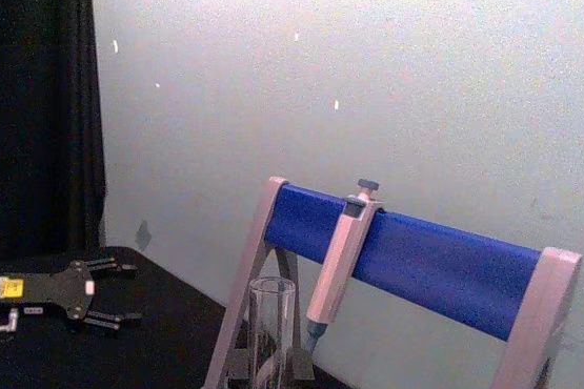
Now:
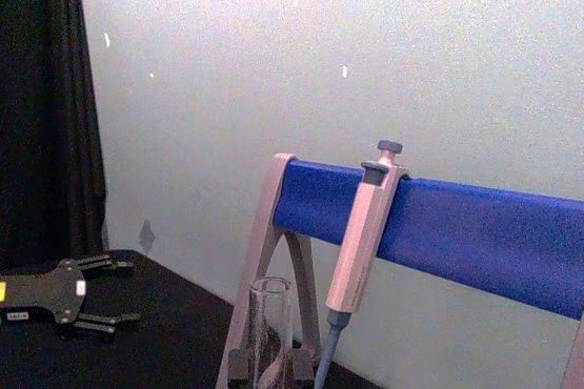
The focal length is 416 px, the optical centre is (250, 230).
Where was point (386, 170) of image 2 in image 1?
[363, 205]
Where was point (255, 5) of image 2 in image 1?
[258, 34]
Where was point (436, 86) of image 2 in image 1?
[413, 127]
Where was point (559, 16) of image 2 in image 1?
[515, 81]
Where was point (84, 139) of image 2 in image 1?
[87, 139]
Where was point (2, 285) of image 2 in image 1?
[20, 282]
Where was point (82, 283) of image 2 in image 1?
[91, 283]
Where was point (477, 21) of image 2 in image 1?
[450, 75]
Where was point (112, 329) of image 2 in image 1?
[117, 326]
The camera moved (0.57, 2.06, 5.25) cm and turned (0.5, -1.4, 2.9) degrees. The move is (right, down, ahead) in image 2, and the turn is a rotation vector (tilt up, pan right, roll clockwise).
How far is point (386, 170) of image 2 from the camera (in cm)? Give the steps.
Match in image 1: (363, 205)
Lens distortion: small
With the camera's turn undone = (363, 205) rotated by (-0.5, 1.4, -2.9) degrees = (373, 203)
Shift in y = 203 - 170 = 33 px
Pixels from centre = 203 - 230 = -27 px
Depth = (focal length * move down - pixels from centre * move ahead) / shift = (416 * 2.06 - (-27) * 5.25) / 33 = (856.96 - (-141.75)) / 33 = 998.71 / 33 = 30.3 cm
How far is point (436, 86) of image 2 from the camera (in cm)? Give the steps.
Match in image 1: (413, 127)
Lens distortion: small
With the camera's turn undone = (413, 127) rotated by (-0.5, 1.4, -2.9) degrees = (419, 121)
Shift in y = 121 - 86 = 35 px
Pixels from centre = 121 - 230 = -109 px
Depth = (focal length * move down - pixels from centre * move ahead) / shift = (416 * 2.06 - (-109) * 5.25) / 35 = (856.96 - (-572.25)) / 35 = 1429.21 / 35 = 40.8 cm
